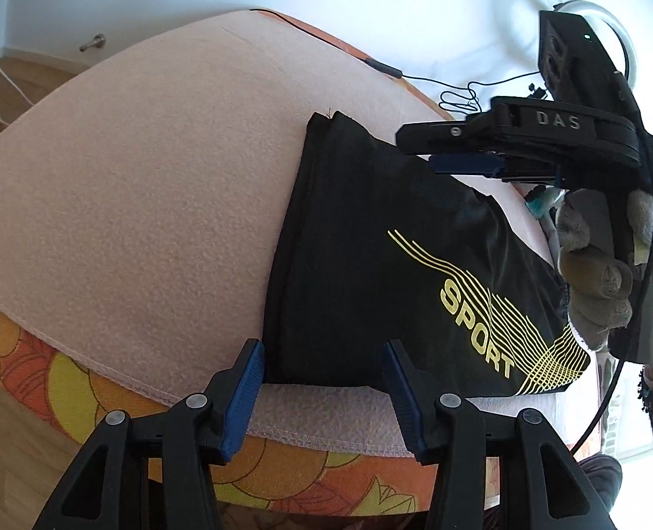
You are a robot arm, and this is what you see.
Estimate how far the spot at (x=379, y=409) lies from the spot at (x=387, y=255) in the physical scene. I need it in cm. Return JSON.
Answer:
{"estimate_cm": 8.8}
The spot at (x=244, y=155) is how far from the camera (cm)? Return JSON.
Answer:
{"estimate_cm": 16.3}
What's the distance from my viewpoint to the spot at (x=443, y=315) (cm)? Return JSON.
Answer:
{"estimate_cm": 17.0}
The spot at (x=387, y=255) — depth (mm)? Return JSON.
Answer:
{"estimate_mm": 170}
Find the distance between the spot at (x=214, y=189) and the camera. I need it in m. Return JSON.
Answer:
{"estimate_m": 0.141}
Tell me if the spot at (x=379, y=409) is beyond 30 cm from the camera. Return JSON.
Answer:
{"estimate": false}
